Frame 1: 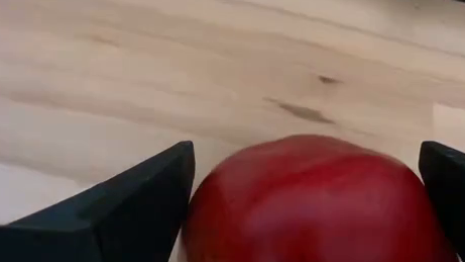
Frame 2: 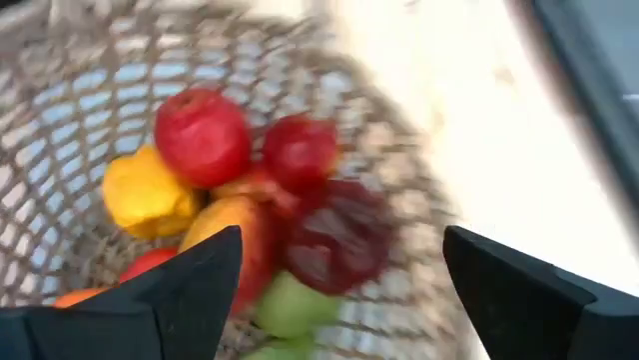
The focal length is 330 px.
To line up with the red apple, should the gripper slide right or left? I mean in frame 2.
Left.
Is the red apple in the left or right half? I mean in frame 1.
Right.
